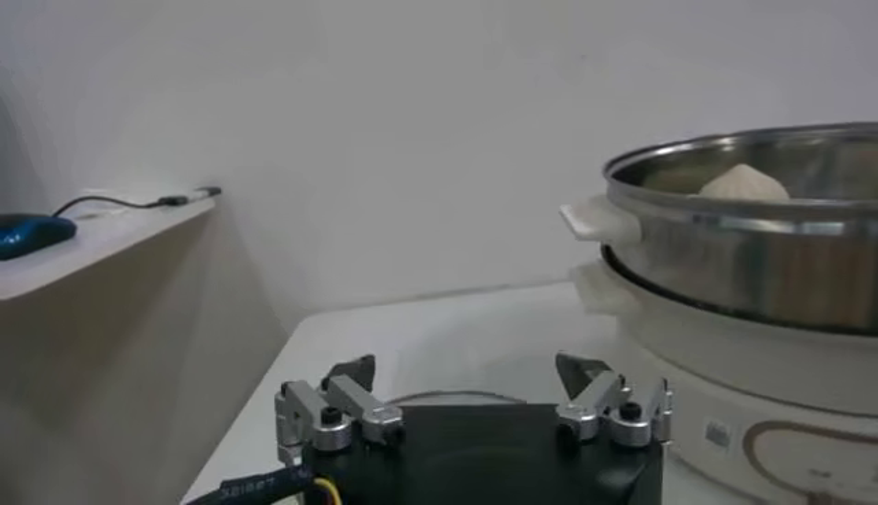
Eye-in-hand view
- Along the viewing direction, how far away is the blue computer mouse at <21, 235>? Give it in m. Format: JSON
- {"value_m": 0.440}
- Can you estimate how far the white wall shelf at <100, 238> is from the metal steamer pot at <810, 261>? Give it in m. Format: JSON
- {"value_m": 0.626}
